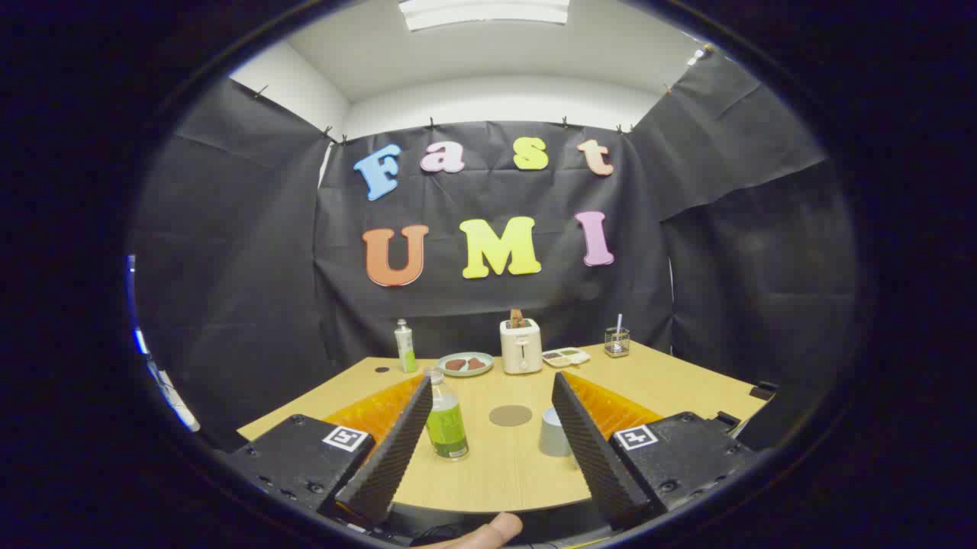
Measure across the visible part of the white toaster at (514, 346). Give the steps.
True size ≈ 12.1 cm
Opposite edges: (501, 348), (540, 345)
Size in the image = sqrt((540 - 501)^2 + (348 - 345)^2) = 39 px
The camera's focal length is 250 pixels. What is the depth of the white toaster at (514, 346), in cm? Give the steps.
Distance from the camera = focal length * true size / size in the image = 250 * 12.1 / 39 = 77.6 cm
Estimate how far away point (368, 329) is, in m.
0.980
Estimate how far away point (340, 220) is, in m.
1.004
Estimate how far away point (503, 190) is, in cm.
111.1
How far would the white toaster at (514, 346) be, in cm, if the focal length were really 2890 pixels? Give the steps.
Distance from the camera = focal length * true size / size in the image = 2890 * 12.1 / 39 = 896.6 cm
